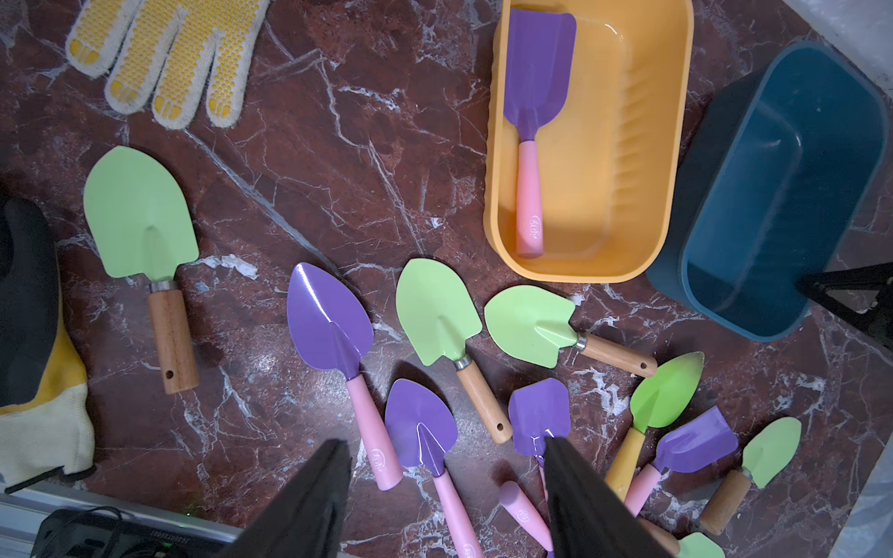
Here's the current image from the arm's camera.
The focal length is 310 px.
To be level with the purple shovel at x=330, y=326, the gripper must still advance 7 inches.
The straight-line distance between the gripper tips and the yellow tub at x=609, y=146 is 13 inches.
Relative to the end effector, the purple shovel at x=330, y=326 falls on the left.
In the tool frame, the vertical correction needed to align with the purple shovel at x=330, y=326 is 3 inches down.
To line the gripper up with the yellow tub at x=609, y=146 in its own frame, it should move 7 inches right and 2 inches up.
